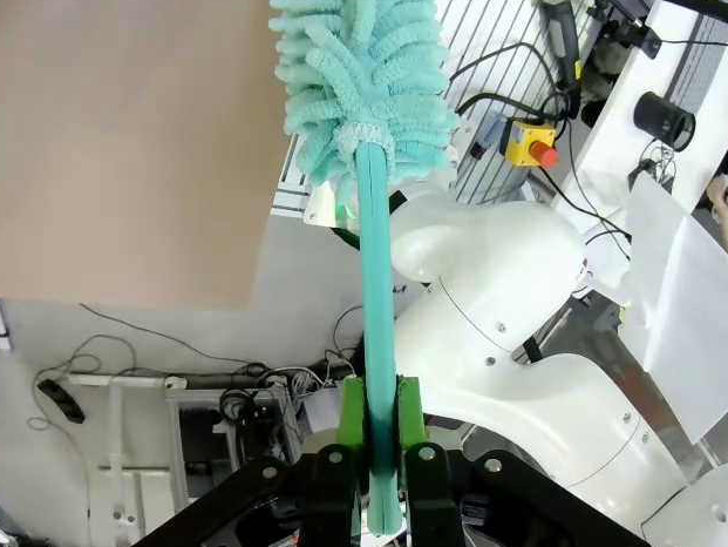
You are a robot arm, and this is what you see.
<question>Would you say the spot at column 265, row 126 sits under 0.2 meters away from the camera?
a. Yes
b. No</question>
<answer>b.</answer>
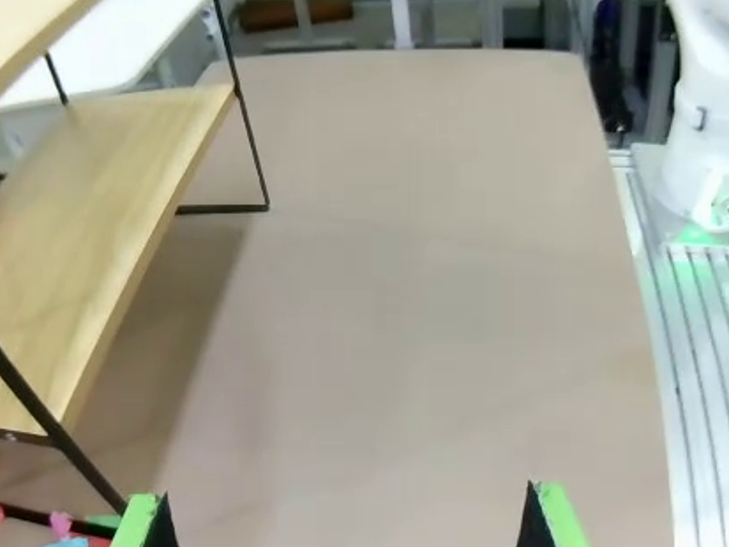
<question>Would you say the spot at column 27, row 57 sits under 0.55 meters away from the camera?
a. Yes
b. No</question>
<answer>a.</answer>
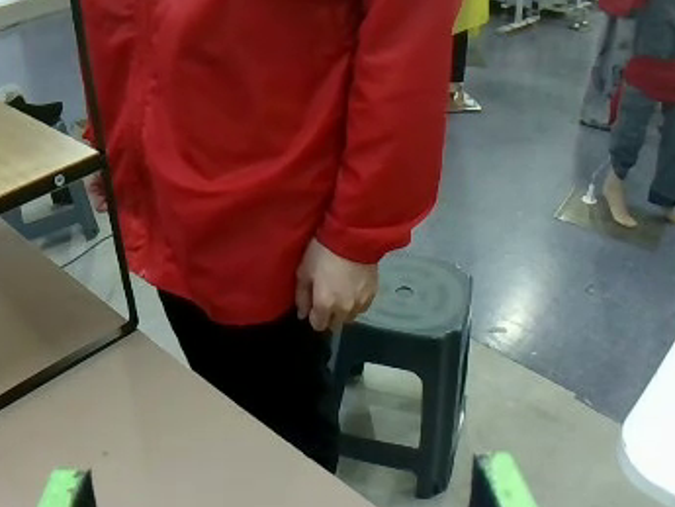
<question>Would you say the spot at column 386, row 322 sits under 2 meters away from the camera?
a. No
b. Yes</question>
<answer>b.</answer>
